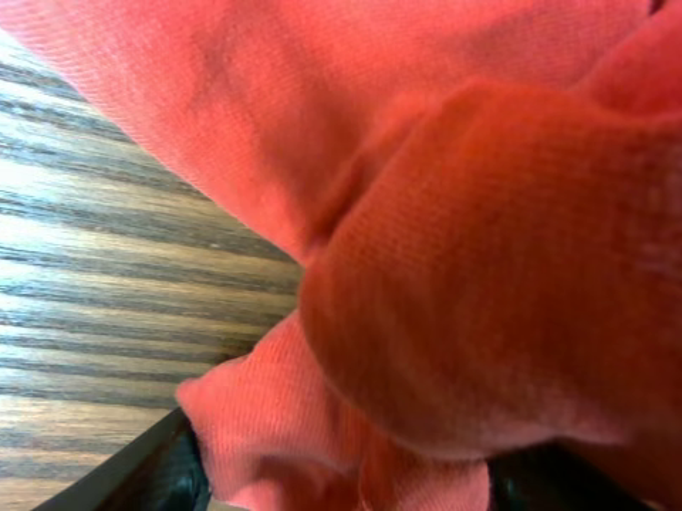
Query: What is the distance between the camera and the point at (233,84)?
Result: 3.0 inches
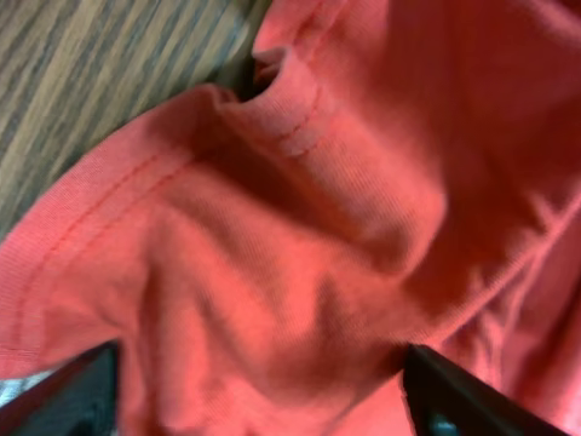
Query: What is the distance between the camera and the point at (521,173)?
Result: 4.0 inches
